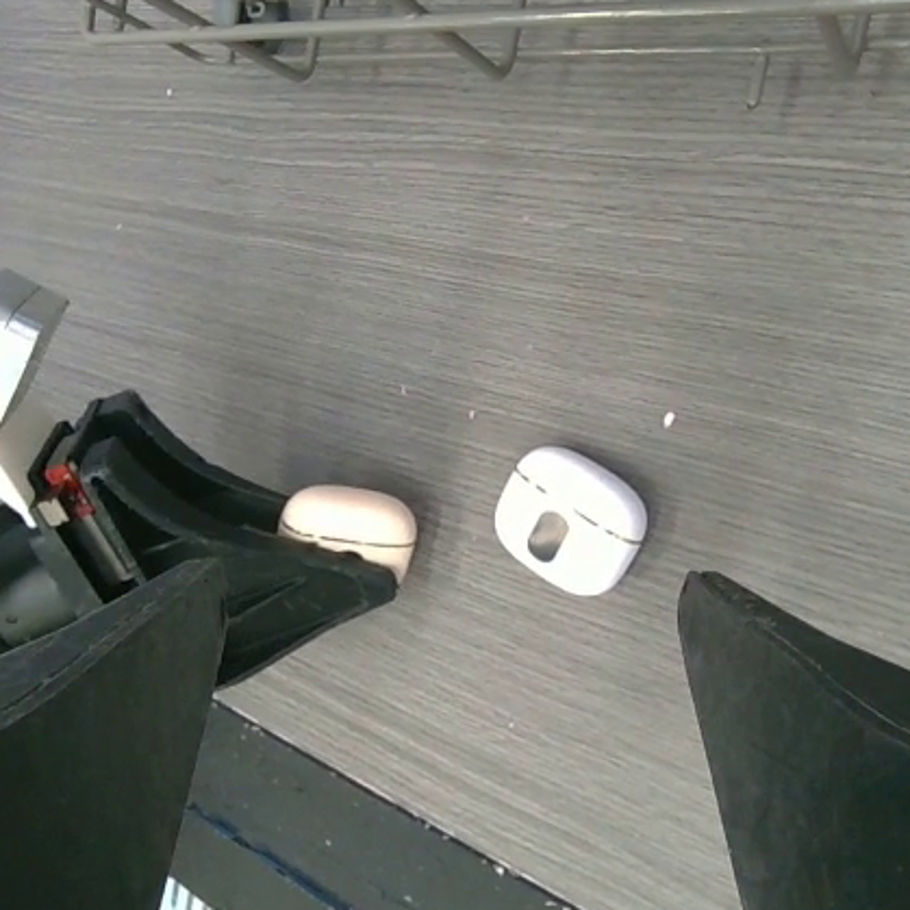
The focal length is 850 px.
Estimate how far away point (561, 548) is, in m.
0.297
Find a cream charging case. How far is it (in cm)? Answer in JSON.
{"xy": [570, 517], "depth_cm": 29.4}
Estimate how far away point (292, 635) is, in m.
0.325
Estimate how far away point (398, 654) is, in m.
0.362
